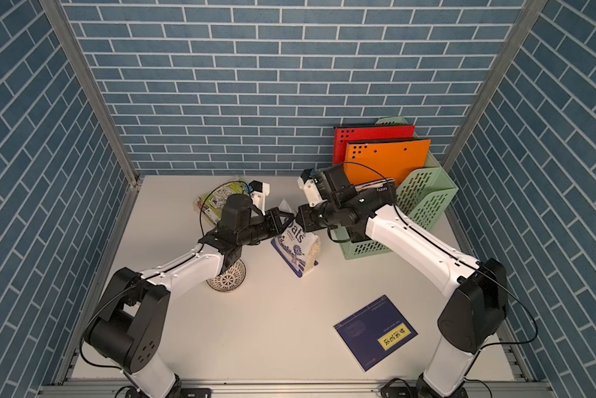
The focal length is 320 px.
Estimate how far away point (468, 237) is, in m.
1.112
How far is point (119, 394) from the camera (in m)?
0.754
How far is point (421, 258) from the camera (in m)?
0.519
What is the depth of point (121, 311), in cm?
51.8
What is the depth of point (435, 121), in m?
1.080
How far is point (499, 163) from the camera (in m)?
0.951
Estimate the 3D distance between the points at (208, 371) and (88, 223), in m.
0.571
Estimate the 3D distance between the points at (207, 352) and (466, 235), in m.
0.931
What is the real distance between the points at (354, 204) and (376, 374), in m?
0.489
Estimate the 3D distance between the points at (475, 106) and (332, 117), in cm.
44.6
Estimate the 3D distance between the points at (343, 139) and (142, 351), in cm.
75.3
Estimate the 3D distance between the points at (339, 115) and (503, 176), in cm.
51.4
